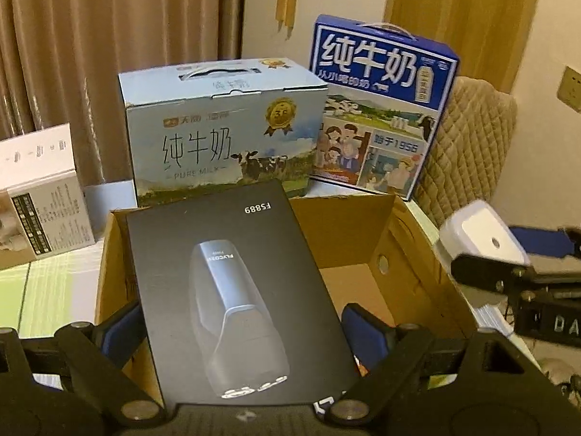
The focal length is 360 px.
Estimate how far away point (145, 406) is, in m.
0.061
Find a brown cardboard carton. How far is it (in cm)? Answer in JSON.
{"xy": [375, 259], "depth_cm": 46.3}
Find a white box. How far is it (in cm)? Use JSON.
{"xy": [18, 209], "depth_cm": 38.2}
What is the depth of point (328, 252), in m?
0.451
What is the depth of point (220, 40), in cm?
120.7
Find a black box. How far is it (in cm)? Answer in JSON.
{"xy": [242, 322], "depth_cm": 13.1}
